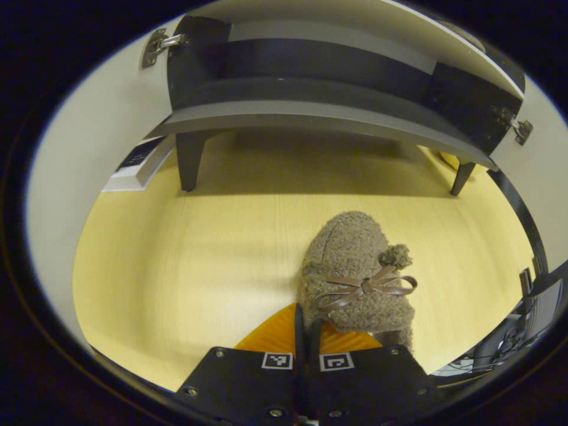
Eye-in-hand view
So how far away from us is the shoe cabinet @ (309, 112) in this picture?
Answer: about 5.6 inches
By how much does the camera's distance to the pale wooden bench @ (172, 261) exceed its distance to the surface at (367, 313)?
Answer: about 3.6 inches
Estimate how far from the lens the surface at (187, 315) is.
Answer: about 5.6 inches
How much further from the camera does the surface at (437, 180) appear to be than the surface at (144, 248)?
Answer: about 4.0 inches
Compare the depth of the surface at (276, 113) and the surface at (292, 355); which is closer to the camera?
Answer: the surface at (292, 355)
Estimate the camera's range to the surface at (329, 112).
Answer: about 5.7 inches
